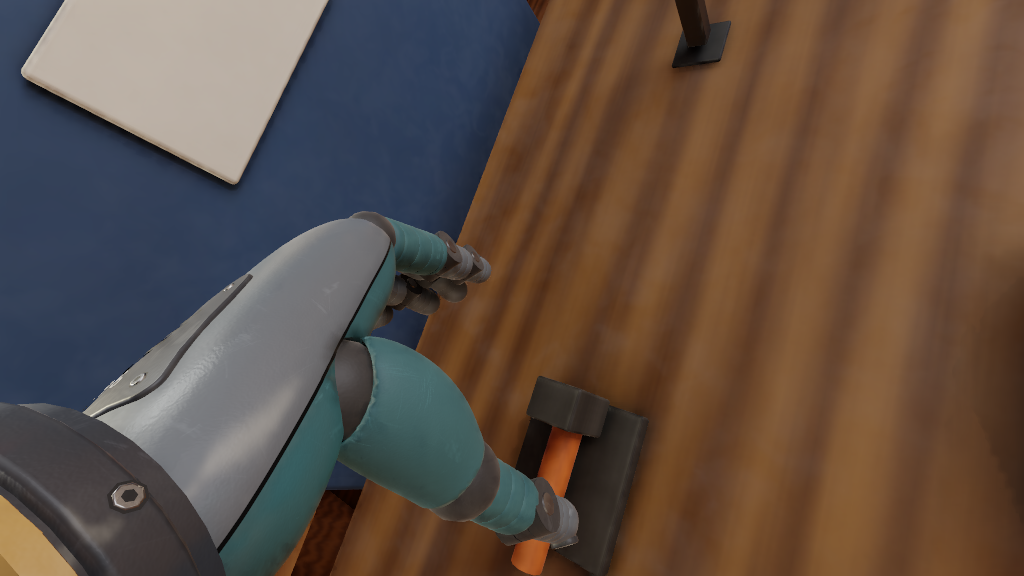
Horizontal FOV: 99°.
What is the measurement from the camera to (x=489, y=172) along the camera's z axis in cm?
46.4

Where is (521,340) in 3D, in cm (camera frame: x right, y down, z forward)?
(0.8, 4.4, 37.1)

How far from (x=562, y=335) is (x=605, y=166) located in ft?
0.506

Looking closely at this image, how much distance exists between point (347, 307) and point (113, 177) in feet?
1.307

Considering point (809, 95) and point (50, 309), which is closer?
point (809, 95)

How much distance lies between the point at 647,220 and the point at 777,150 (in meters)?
0.099

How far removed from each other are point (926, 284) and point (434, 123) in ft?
1.795

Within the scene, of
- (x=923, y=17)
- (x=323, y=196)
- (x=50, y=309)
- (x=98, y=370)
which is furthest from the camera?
(x=323, y=196)

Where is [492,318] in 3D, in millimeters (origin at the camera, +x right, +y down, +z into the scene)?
(-18, 27, 396)

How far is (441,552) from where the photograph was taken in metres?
0.344

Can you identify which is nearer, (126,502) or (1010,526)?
(126,502)

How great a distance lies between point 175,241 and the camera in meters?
0.399

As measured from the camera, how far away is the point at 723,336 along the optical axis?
0.289 m

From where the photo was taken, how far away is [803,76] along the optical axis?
0.320 m

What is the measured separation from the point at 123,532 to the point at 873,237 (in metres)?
0.342

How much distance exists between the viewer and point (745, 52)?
35.2cm

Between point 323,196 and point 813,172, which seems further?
point 323,196

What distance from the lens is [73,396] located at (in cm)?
36.1

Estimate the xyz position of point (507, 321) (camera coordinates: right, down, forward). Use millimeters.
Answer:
(-4, 29, 386)

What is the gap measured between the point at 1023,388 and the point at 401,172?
57.3 cm

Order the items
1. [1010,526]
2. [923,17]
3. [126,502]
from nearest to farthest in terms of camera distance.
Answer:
[126,502] → [1010,526] → [923,17]

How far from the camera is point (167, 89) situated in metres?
0.369

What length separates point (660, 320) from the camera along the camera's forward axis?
1.033 ft
